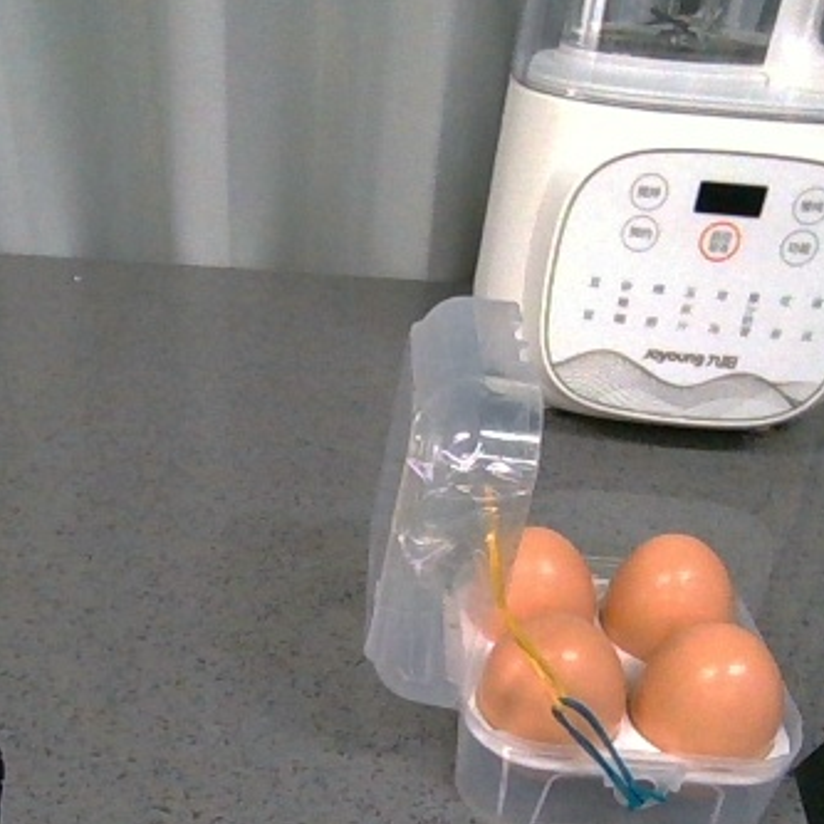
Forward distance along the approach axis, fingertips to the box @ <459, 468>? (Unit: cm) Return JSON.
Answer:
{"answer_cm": 13.5}
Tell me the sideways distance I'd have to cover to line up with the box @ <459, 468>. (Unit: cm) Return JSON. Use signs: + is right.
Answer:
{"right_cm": 2.6}
